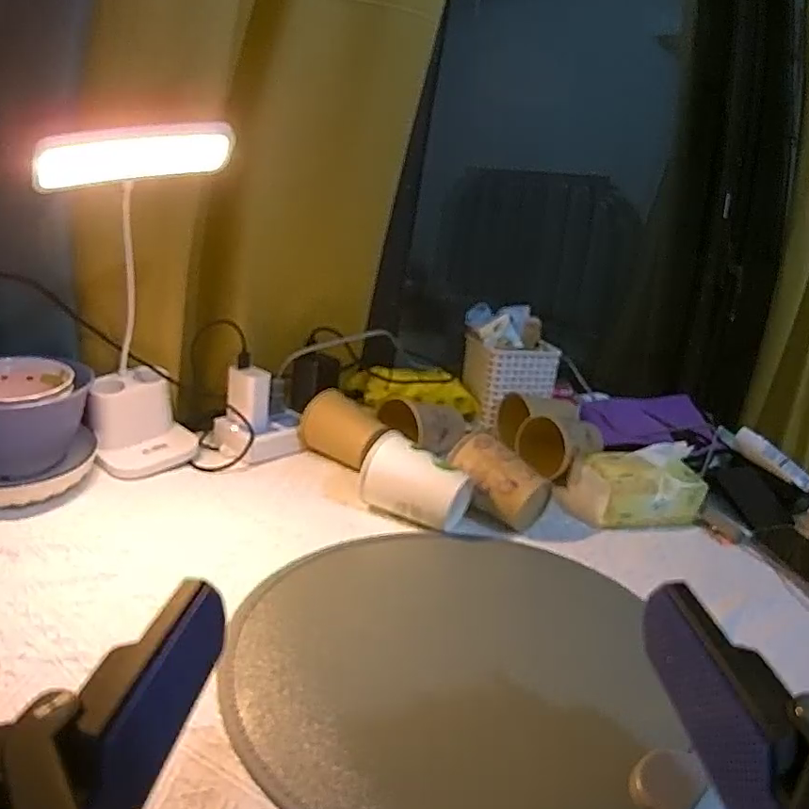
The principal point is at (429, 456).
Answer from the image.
With the camera at the origin and axes x right, y down, z forward, what are the coordinates of the desk lamp in cm? Answer: (-28.9, -0.5, 52.3)
Measured from the camera, what are the coordinates of the white cup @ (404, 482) along x right, y down, z forward? Please use cm. Answer: (-2.1, 3.8, 48.6)
